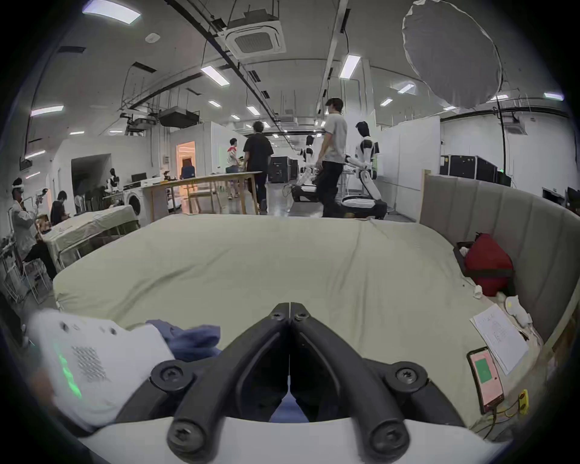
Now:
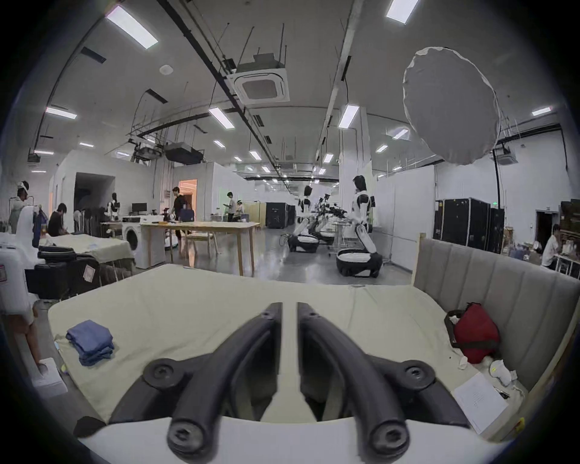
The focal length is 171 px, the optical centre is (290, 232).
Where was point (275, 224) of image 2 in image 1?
[277, 178]
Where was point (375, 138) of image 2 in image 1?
[379, 92]
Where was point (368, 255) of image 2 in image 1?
[372, 201]
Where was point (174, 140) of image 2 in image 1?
[167, 105]
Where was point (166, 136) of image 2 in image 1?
[158, 103]
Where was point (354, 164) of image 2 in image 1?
[357, 115]
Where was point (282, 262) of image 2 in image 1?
[287, 212]
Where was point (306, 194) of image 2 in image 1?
[308, 143]
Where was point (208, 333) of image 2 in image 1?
[210, 259]
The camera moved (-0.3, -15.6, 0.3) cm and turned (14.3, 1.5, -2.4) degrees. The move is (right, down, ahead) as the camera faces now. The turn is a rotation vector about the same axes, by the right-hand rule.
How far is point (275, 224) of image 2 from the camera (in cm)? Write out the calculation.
Match in image 1: (277, 178)
Lens distortion: small
Without the rotation = (277, 178) rotated by (-14.3, -1.5, 2.4) degrees = (274, 222)
Shift in y = 222 − 224 = -2 px, too small to triangulate
Depth ≈ 814.2 cm
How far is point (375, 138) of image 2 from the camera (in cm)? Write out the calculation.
Match in image 1: (379, 92)
Lens distortion: too large to triangulate
Depth ≈ 665.4 cm
